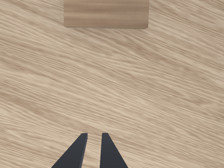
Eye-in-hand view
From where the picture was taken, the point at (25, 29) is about 25.0cm away.
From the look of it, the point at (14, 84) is 25.9cm from the camera.
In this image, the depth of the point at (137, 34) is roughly 25.7cm.
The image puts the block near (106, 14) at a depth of 23.2cm.
